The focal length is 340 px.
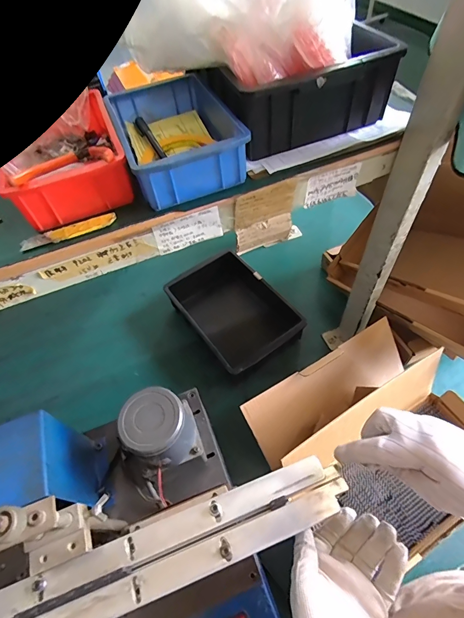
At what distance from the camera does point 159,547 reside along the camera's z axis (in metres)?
0.322

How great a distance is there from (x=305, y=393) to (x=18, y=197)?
1.666 feet

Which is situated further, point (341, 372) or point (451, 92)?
point (341, 372)

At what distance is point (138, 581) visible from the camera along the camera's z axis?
1.014 feet

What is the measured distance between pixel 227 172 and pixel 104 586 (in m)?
0.428

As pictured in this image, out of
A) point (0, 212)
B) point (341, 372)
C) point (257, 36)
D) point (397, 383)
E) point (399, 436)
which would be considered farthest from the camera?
point (341, 372)

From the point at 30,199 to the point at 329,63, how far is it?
35.5 centimetres

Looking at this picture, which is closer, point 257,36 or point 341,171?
point 257,36

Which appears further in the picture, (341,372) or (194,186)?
(341,372)

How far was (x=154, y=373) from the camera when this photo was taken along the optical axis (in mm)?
774

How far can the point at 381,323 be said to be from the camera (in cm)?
65.8

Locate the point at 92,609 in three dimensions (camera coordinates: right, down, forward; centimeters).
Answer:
(-12.3, 26.5, 30.1)

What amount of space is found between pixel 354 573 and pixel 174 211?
1.426 ft

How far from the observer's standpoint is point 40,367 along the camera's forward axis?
2.733 feet

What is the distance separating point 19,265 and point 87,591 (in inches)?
12.77

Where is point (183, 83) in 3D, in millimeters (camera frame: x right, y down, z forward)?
(-68, -313, 473)

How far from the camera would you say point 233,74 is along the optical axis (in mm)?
374

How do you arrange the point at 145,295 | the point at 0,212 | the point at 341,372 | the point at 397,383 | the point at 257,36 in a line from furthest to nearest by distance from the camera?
the point at 145,295
the point at 341,372
the point at 397,383
the point at 0,212
the point at 257,36

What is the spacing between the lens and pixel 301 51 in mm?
363

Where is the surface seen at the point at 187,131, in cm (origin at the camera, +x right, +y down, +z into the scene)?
(-6.1, -24.4, 46.8)

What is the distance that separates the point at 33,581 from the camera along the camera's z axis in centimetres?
31.2

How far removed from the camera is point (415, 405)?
25.82 inches

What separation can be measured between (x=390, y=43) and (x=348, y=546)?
1.884 ft
